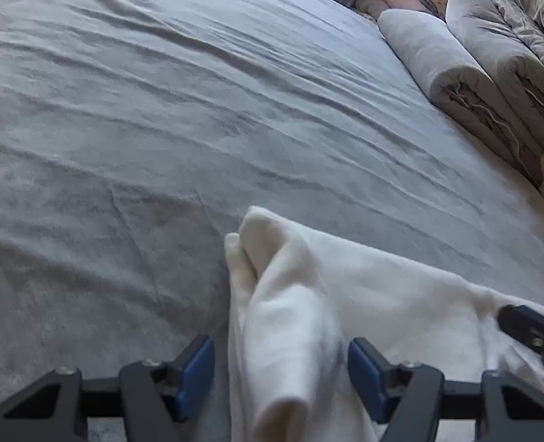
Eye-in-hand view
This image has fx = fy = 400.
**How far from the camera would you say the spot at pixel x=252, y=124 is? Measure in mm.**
About 304 mm.

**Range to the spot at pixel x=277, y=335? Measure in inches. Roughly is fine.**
About 5 in.

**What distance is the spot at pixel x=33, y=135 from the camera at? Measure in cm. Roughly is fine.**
About 19 cm.

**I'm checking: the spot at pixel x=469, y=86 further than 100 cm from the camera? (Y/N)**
N.

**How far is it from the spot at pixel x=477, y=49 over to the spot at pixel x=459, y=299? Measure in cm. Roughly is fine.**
About 78 cm.

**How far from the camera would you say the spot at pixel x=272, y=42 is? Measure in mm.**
About 502 mm.

